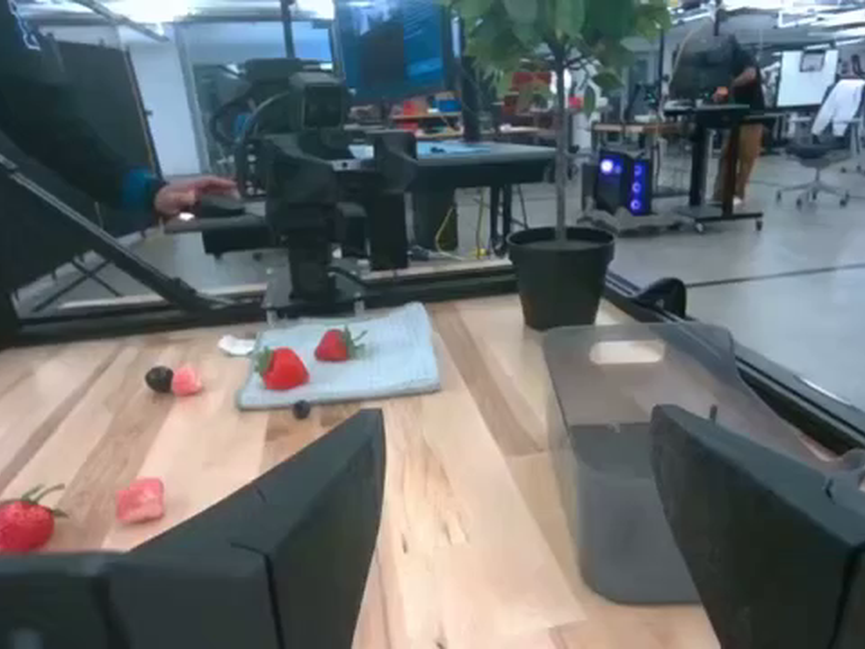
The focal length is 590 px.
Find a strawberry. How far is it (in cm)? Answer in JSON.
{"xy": [283, 370], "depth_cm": 51.7}
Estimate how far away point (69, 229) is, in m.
0.651
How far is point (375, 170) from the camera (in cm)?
60.2
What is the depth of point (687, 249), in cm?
420.7
